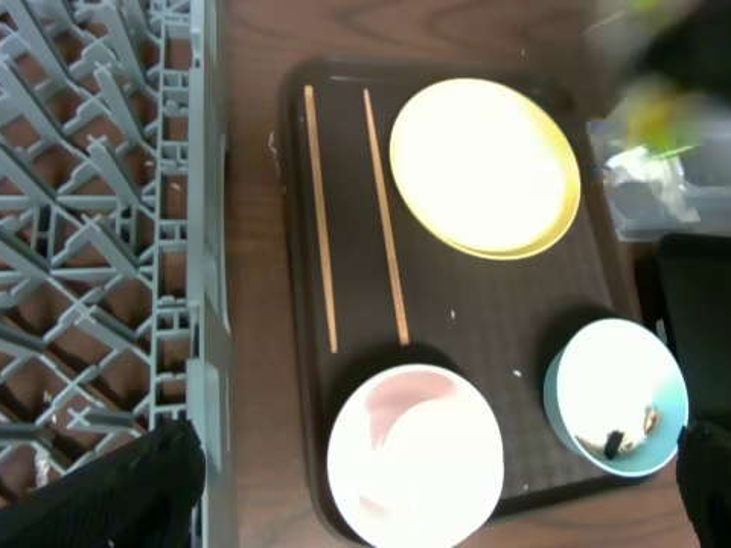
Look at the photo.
Question: Would the gripper's fingertips pass the round yellow plate at [482, 157] on a forward move of 87 cm?
Answer: yep

Question: To line up with the white bowl at [418, 446], should the gripper slide right or left?
Answer: left

Question: Is the direct distance between the dark brown tray at [521, 303] and the gripper's fingertips over 44 cm?
Answer: nope

